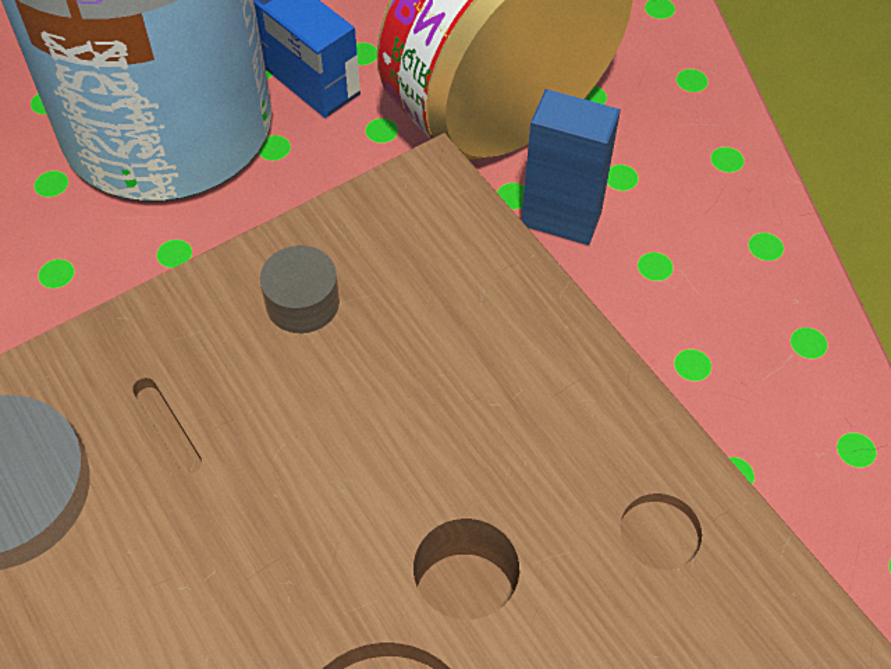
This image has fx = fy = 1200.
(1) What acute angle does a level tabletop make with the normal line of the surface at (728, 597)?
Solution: 90°.
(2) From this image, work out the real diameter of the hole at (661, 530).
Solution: 21 millimetres.
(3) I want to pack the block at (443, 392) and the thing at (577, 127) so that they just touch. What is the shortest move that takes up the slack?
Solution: 17 millimetres.
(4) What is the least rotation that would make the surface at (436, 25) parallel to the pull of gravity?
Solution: 39°.
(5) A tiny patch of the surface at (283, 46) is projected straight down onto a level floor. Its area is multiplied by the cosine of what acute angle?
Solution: 90°.
